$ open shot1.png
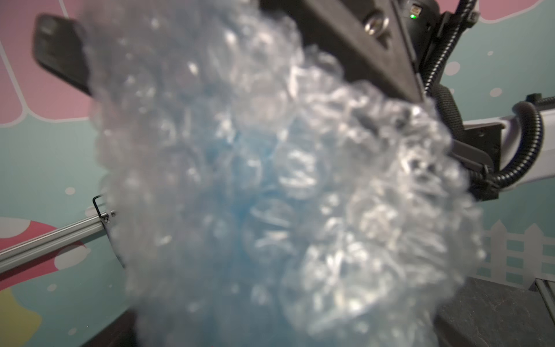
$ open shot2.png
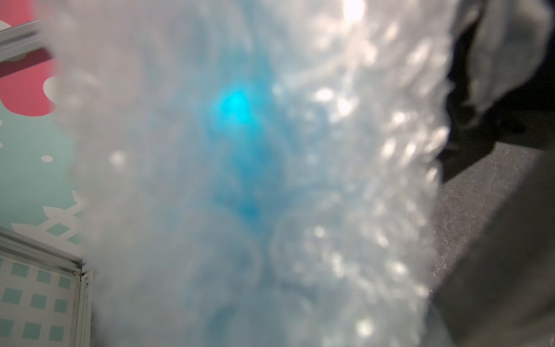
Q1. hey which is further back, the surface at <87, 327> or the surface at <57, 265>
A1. surface at <57, 265>

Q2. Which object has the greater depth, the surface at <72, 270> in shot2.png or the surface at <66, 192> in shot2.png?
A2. surface at <72, 270> in shot2.png

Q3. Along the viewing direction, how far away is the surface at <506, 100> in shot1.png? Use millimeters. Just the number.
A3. 474

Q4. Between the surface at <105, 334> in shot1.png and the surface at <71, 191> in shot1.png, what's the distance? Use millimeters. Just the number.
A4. 519

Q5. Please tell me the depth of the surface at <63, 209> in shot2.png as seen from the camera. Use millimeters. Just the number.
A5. 464

